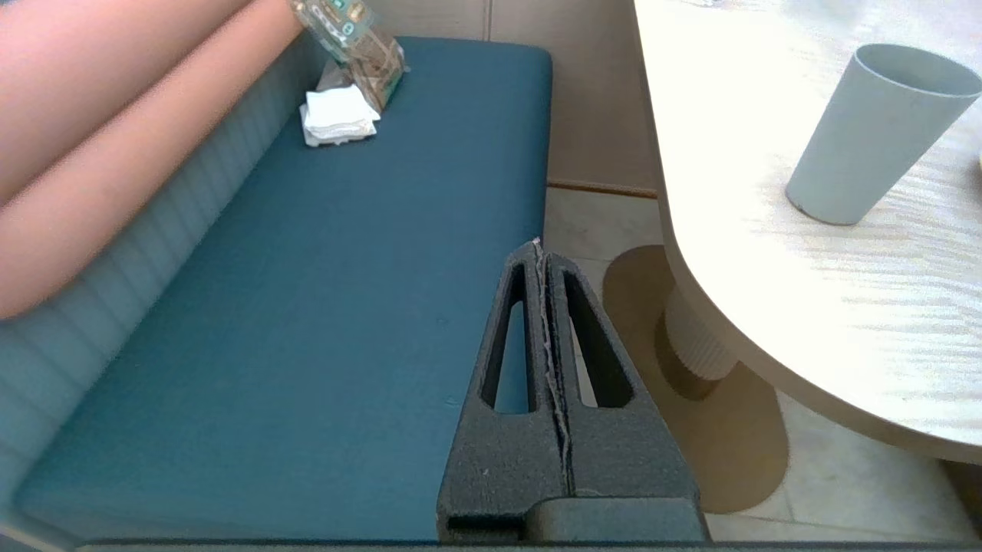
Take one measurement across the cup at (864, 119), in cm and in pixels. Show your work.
Actual span ≈ 7.3 cm
Edge pixels: (834, 90), (912, 165)
Span in pixels = √((912 - 834)² + (165 - 90)²) = 108 px
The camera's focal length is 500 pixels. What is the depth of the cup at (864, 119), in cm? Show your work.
Depth = focal length × actual span / span in pixels = 500 × 7.3 / 108 = 33.8 cm
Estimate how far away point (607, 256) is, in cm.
149.8
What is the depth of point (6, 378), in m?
0.52
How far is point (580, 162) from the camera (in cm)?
165.5
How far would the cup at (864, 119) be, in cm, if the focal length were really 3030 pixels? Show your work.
Depth = focal length × actual span / span in pixels = 3030 × 7.3 / 108 = 204.8 cm
